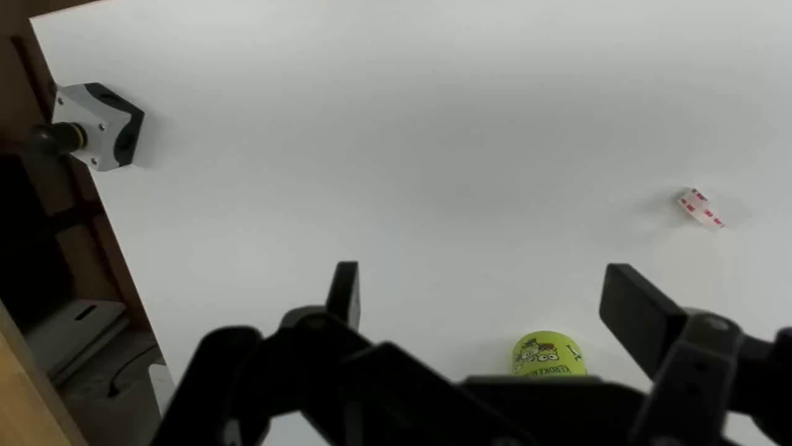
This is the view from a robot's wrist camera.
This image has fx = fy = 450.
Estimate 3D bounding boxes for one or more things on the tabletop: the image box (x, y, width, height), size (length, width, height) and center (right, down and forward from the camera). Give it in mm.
- red and white wrapper: [678, 188, 47, 41]; [40, 18, 45]; [289, -16, 433] mm
- grey and black device: [28, 83, 117, 88]; [85, 83, 89]; [-372, -116, 552] mm

